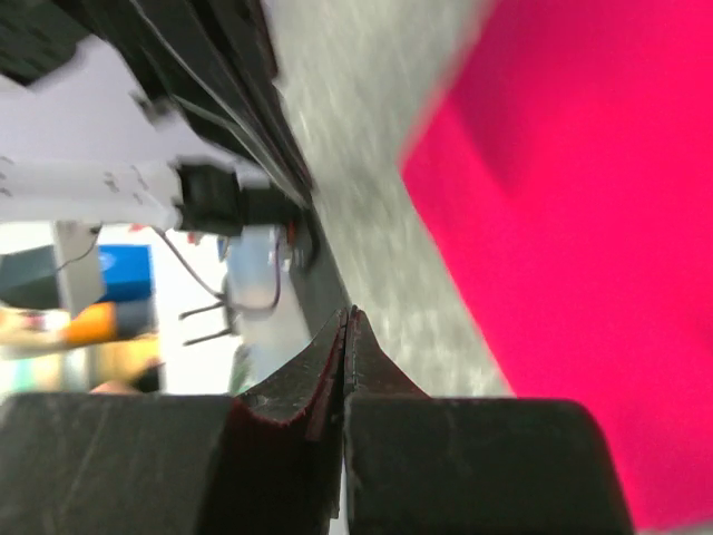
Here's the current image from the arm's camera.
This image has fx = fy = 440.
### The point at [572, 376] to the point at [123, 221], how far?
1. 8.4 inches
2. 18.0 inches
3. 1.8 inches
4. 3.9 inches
2.

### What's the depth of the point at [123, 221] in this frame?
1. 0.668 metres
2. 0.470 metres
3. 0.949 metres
2.

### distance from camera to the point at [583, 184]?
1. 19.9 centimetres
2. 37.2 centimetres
1.

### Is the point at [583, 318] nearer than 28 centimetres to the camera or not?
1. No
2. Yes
2.

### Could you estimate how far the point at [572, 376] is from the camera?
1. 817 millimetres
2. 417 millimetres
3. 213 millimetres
3.

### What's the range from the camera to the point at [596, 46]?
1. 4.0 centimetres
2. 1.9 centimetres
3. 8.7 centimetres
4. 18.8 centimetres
4.

